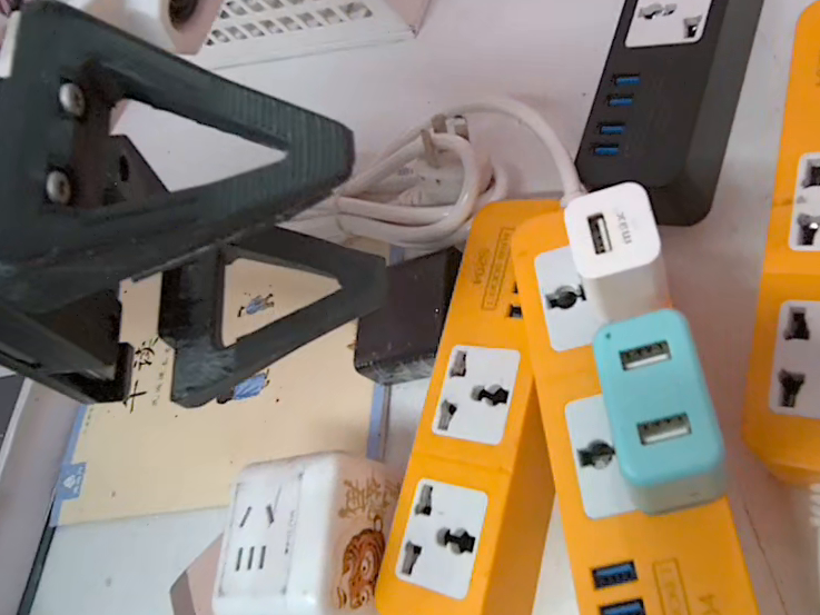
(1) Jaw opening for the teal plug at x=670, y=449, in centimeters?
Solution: 2.6
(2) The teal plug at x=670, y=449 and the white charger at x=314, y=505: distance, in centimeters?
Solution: 14.8
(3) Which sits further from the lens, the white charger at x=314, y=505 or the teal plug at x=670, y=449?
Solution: white charger
